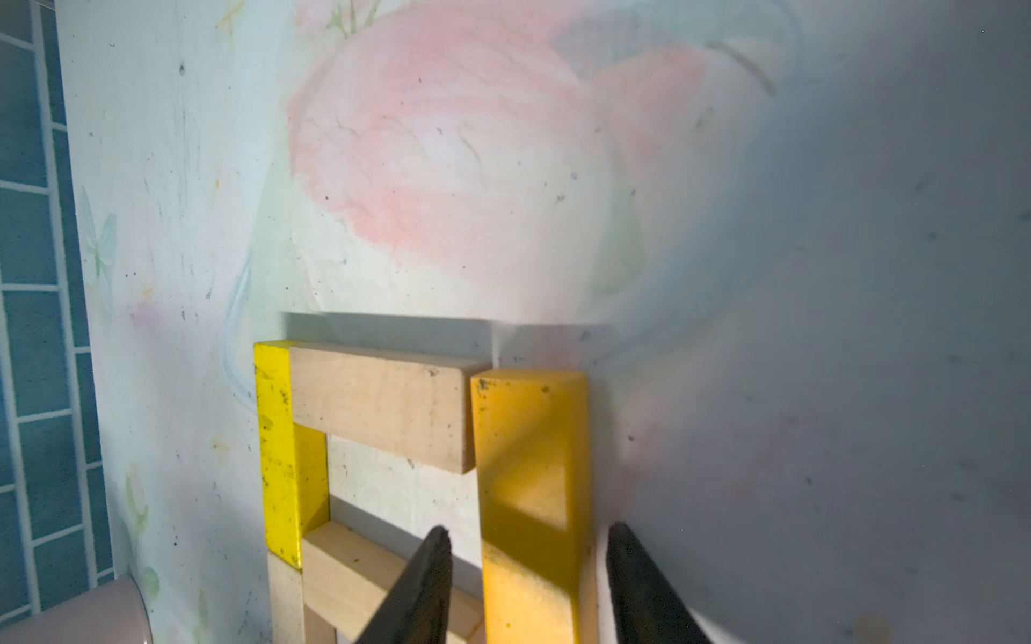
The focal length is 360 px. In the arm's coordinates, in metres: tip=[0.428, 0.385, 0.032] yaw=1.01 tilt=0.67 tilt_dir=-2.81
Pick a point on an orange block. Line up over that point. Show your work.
Orange block: at (530, 446)
Where the gripper would land: (521, 538)
Offset right in the image ~ 0.006 m
Offset up in the image ~ 0.025 m
Image right, in the arm's axes = (cos(yaw), sin(yaw)) = (cos(1.01), sin(1.01)) = (0.532, 0.847)
Image up, in the arm's axes = (-sin(yaw), cos(yaw)) = (-0.847, 0.532)
Move = offset right * image right + offset up * image up = 0.006 * (0.532, 0.847) + 0.025 * (-0.847, 0.532) = (-0.018, 0.018) m
Target = tip + move = (0.428, 0.385) + (-0.018, 0.018) = (0.410, 0.403) m
Distance to move = sqrt((-0.018)**2 + 0.018**2) = 0.025 m
Lined up already (within 0.02 m)? 0.025 >= 0.02, so no
